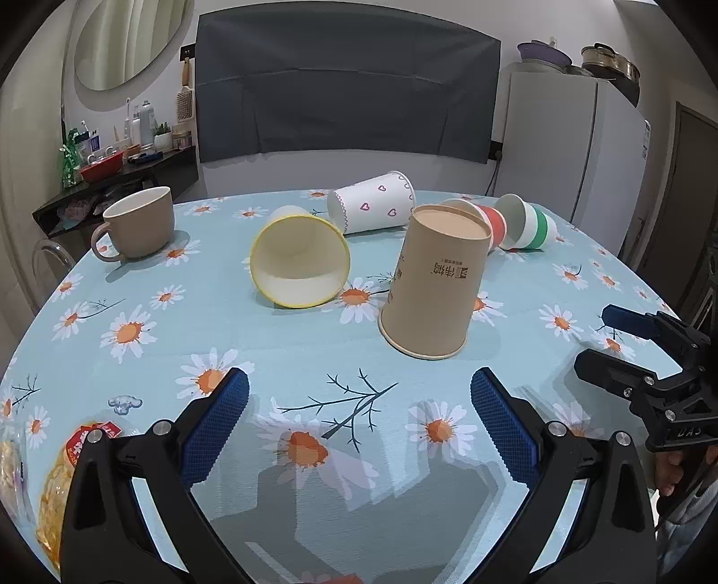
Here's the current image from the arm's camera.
### If the yellow-rimmed cup @ 300,260's image x-coordinate (increasing rightward) were mistakenly reported using the tan mug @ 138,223's, would the value be too small or too large?
Too small

### To guide a person at the camera from the kraft-brown paper cup @ 425,317 to the tan mug, do I say go right or left?
Left

### Which side of the image has the white fridge @ 554,126 in it, right or left?
Right

### If the robot must leave behind whichever item appears nearer the bottom of the photo, which of the tan mug or the kraft-brown paper cup @ 425,317 does it take?
The tan mug

### In image pixels, stepping by dx = x of the yellow-rimmed cup @ 300,260 minus x of the kraft-brown paper cup @ 425,317 moves you which way, right or left?
Left

